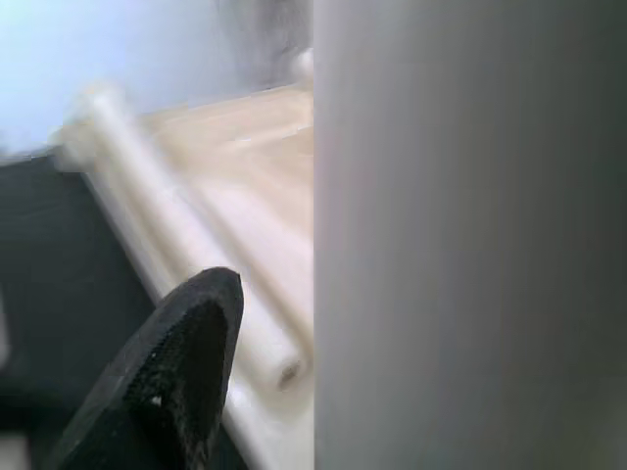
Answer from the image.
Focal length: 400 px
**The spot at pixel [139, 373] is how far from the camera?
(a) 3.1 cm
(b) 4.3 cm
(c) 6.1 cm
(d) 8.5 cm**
(c)

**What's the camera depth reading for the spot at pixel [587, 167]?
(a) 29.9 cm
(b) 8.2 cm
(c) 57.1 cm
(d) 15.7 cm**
(b)

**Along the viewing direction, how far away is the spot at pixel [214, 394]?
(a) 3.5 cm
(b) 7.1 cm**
(b)

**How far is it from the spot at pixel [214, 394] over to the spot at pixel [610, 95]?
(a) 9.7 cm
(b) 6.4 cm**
(a)

